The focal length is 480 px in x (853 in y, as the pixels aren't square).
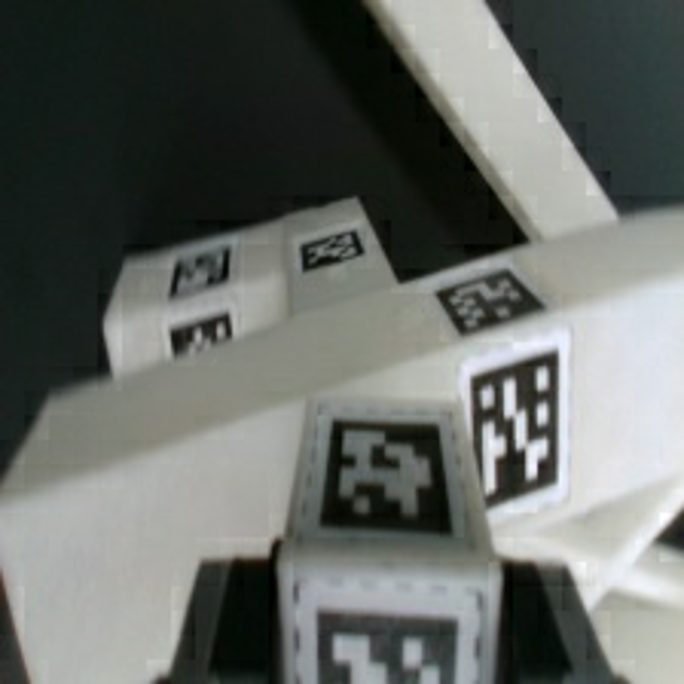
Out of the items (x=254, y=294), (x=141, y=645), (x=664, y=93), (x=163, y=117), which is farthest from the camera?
(x=664, y=93)

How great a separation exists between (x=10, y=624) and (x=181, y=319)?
0.432 ft

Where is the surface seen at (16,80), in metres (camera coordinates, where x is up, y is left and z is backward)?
(0.051, 0.116, -0.169)

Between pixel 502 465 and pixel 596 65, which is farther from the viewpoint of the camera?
pixel 596 65

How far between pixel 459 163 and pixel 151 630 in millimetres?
148

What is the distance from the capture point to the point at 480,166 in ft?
0.597

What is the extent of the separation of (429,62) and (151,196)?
4.17 inches

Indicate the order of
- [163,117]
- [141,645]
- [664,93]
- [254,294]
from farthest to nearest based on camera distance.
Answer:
[664,93] → [163,117] → [254,294] → [141,645]

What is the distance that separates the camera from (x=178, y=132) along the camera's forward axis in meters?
0.180

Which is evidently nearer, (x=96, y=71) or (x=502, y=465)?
(x=502, y=465)

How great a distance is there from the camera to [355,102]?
0.187 m

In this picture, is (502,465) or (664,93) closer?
(502,465)

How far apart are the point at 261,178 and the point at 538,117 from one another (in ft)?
0.336

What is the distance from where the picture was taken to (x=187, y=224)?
18.7 centimetres

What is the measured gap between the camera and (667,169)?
21.2 cm

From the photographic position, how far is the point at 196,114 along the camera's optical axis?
180 millimetres

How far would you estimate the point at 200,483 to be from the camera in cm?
10.8

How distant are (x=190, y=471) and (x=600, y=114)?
0.601 ft

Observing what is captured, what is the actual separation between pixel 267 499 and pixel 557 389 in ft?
0.239

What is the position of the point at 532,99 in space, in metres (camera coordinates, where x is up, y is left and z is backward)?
(0.046, -0.064, -0.167)

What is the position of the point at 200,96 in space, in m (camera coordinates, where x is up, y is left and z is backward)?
(0.050, 0.054, -0.179)

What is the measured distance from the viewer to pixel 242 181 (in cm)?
18.7

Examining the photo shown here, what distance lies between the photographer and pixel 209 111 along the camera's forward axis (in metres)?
0.180
